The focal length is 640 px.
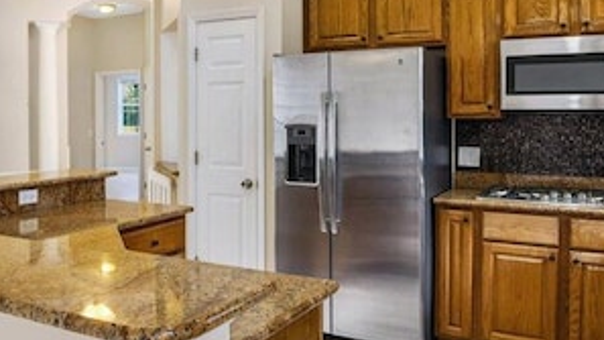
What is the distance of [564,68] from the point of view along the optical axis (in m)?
3.81

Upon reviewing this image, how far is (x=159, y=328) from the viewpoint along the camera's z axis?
1035mm

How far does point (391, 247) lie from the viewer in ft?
12.5

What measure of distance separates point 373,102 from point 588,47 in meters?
1.16

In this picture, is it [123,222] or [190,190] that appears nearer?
[123,222]

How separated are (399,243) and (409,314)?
0.39 meters

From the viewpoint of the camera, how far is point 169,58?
6.03m

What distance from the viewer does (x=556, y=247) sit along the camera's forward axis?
11.9ft

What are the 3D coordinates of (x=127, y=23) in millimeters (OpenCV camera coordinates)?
(-2811, -2352, 9928)

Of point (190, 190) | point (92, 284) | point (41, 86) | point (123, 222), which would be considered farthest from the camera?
point (41, 86)

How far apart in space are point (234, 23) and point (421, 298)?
2117 millimetres

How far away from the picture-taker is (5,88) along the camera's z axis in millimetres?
7819

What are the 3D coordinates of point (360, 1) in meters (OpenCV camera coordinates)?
(0.37, -1.10, 4.25)

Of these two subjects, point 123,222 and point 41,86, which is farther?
point 41,86

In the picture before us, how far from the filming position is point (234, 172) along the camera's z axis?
4415 mm

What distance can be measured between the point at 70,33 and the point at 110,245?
8.49 meters

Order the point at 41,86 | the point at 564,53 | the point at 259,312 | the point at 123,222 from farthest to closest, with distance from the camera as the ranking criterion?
1. the point at 41,86
2. the point at 564,53
3. the point at 123,222
4. the point at 259,312

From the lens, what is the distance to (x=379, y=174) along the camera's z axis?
379 centimetres

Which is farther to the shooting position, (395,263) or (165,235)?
(395,263)

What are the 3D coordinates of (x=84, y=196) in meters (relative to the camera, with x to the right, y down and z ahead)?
(-1.17, 0.15, 3.35)

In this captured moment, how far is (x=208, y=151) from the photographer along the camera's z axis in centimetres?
449

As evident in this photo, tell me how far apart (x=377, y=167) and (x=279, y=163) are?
1.99 feet

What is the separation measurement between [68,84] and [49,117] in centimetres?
65
